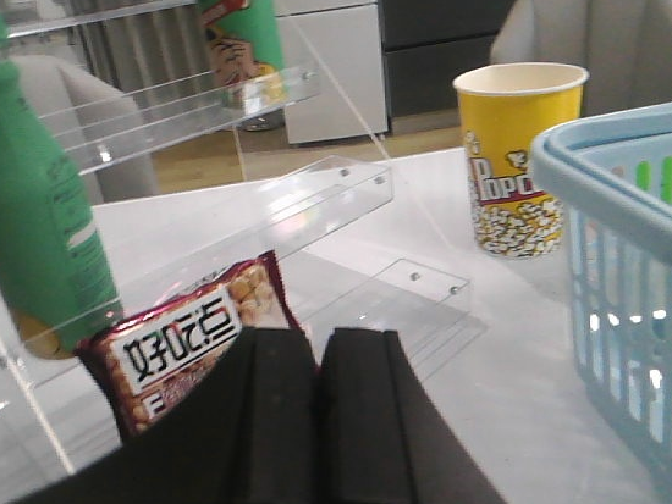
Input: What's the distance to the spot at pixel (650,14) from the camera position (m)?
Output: 1.537 m
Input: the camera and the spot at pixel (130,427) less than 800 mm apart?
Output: Yes
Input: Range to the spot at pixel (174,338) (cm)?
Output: 36.3 cm
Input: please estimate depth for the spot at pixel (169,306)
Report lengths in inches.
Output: 14.4 in
